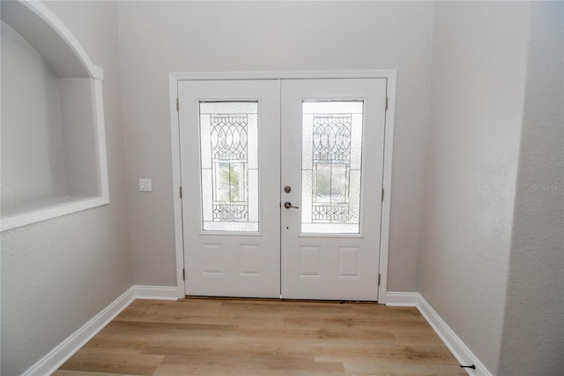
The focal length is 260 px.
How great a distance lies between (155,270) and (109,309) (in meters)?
0.47

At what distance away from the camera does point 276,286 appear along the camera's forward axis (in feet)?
8.36

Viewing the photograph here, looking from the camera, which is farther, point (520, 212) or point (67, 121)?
point (67, 121)

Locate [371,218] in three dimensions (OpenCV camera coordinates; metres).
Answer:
(0.83, 0.28, 2.42)

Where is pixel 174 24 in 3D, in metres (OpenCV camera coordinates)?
(-0.96, -1.45, 2.32)

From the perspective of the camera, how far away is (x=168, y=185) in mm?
2488

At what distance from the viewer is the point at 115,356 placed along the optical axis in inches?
72.8

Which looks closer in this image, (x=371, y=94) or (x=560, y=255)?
(x=560, y=255)

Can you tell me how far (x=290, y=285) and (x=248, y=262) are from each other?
461mm

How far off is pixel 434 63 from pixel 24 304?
3433 mm

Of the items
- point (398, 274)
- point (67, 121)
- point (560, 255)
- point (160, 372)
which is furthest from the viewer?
point (398, 274)

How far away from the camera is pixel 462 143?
1869 millimetres

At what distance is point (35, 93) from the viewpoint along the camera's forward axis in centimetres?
188

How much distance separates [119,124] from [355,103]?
2167mm

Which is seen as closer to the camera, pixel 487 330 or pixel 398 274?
pixel 487 330

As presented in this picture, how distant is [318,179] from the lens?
7.96ft

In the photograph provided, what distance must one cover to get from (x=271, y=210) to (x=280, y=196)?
0.16m

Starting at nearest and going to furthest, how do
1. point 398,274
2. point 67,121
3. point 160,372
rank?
point 160,372, point 67,121, point 398,274

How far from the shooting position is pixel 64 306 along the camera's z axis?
1.84 meters

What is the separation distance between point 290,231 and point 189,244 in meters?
1.00

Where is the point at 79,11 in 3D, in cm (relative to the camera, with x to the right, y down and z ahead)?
(-152, -132, 196)

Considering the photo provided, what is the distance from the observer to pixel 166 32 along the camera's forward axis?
233 centimetres

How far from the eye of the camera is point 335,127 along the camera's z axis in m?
2.37
